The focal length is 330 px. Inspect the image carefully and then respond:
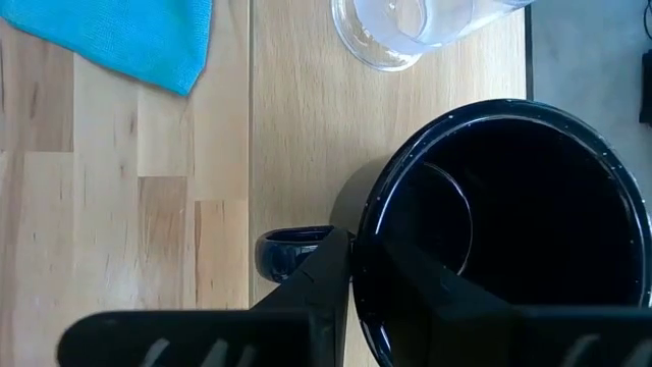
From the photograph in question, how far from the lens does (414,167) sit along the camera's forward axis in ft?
0.300

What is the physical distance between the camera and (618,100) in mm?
1780

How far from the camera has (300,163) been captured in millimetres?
178

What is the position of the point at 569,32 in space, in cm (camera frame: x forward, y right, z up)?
(164.1, 119.5, 76.5)

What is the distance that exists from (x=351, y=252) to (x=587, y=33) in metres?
2.227

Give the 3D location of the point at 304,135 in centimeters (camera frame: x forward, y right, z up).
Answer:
(18.0, -1.5, 2.7)

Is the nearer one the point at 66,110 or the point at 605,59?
the point at 66,110

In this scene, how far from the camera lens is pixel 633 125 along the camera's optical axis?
1.823 m

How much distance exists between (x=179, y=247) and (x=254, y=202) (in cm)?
16.2

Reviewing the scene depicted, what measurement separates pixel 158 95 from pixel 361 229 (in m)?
0.267

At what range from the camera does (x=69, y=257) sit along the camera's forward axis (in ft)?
0.850

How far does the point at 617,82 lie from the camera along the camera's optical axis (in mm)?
1781

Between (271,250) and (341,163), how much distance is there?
9.3 cm

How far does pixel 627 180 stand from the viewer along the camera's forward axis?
10.3cm

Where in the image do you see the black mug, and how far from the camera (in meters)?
(508, 224), 0.143 meters

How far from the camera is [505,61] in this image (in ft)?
0.763

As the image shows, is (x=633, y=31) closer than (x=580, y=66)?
No

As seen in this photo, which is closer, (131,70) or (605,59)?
(131,70)
